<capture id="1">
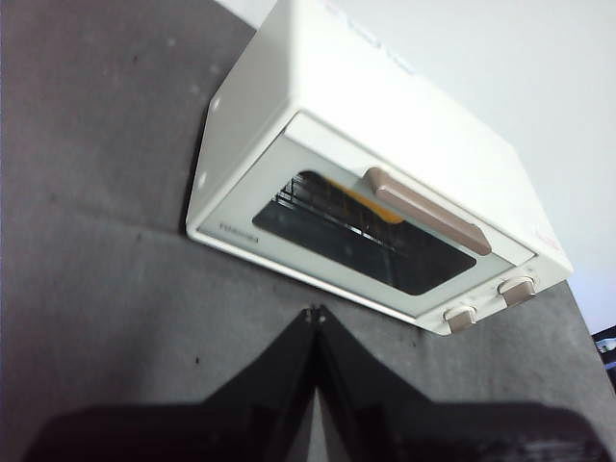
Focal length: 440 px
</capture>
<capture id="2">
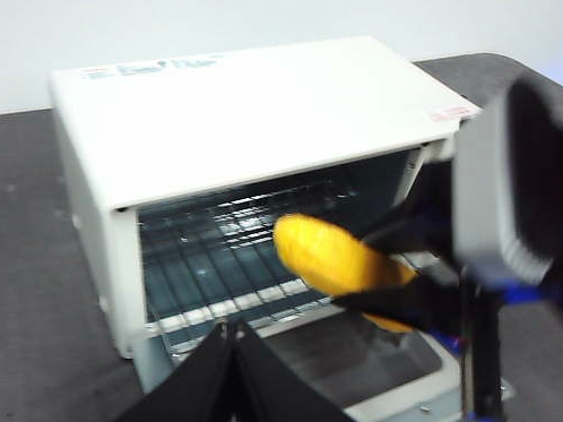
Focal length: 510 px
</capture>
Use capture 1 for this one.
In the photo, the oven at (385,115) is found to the right of the gripper.
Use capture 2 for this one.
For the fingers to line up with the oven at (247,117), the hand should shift 0.4 inches right.
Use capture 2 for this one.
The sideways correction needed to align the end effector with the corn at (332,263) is 2.4 inches right.
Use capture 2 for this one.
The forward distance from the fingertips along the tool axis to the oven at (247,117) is 12.9 inches.
